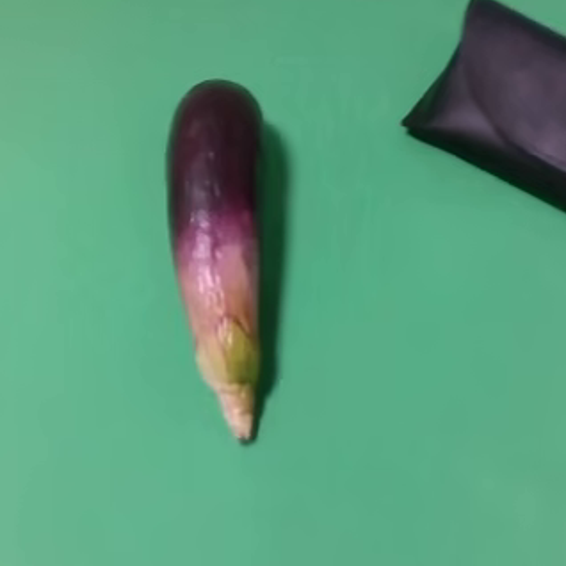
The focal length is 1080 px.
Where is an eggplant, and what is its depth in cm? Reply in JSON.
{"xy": [216, 132], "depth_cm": 44.6}
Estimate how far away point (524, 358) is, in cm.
41.7
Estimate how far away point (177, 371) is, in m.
0.417
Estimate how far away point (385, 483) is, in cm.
39.0
